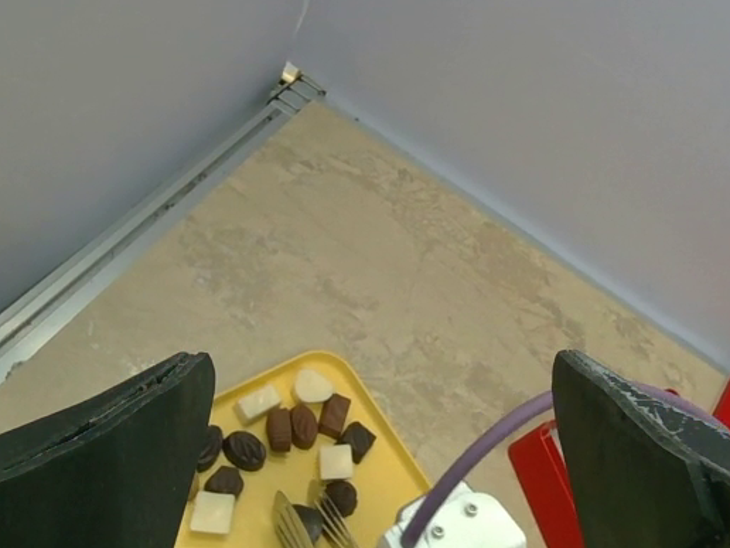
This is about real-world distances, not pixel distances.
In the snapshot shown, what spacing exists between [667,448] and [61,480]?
84 mm

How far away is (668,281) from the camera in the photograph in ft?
2.495

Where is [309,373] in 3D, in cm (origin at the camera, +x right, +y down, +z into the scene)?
(-4.7, 8.5, 53.2)

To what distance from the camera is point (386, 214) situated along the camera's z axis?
0.708 metres

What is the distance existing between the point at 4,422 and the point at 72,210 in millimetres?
181

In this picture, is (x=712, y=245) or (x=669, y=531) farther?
(x=712, y=245)

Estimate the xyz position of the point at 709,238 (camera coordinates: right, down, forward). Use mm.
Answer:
(417, -43, 701)

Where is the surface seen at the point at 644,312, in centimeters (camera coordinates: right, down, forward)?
(37.5, 5.1, 78.6)

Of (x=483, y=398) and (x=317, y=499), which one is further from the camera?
(x=483, y=398)

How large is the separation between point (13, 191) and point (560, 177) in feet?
1.885

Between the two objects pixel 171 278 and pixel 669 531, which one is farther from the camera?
pixel 171 278

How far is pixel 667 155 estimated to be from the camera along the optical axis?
26.10 inches

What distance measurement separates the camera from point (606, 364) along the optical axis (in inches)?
27.67

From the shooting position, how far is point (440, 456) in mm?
553

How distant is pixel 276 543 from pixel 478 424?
0.739 ft

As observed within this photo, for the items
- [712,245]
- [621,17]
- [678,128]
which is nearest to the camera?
[621,17]

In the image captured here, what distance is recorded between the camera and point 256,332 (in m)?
0.558

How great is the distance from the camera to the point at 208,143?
0.701 metres

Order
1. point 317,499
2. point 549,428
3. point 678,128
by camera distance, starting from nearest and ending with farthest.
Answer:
point 317,499
point 549,428
point 678,128

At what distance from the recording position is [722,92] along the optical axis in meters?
0.598

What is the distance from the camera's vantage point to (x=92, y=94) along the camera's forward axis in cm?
46.2

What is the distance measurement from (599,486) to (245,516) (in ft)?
1.315

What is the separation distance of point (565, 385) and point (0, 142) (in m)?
0.404
